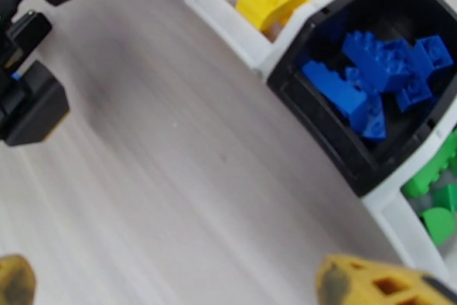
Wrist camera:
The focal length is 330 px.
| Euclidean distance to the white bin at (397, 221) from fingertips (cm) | 18 |
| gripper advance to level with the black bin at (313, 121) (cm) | 14 |
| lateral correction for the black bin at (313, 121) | right |
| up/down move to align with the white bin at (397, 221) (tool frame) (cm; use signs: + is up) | -6 |
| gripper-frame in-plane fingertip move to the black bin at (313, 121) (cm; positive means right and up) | (10, -2) |
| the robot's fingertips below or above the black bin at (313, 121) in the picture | below |
